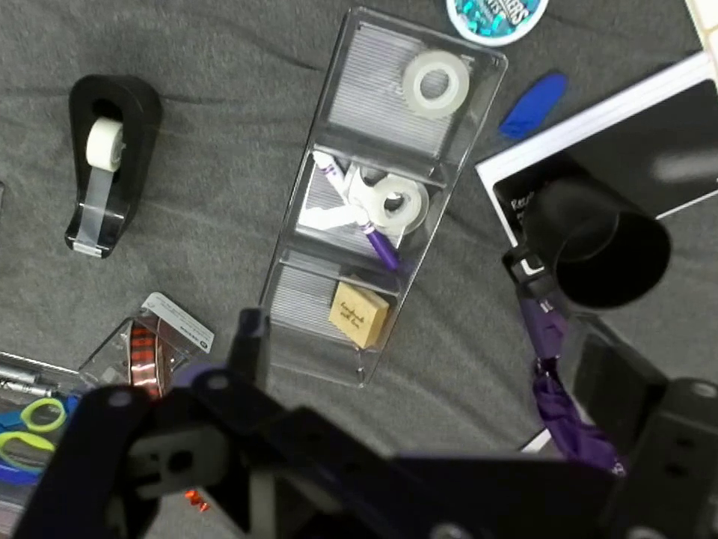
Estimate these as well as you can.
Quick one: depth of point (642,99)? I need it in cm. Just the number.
48.3
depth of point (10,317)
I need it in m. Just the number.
0.585
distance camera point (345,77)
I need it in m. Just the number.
0.474
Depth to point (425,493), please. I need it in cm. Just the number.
7.6
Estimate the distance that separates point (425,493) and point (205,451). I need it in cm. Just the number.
5.4
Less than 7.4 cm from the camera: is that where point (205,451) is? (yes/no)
No
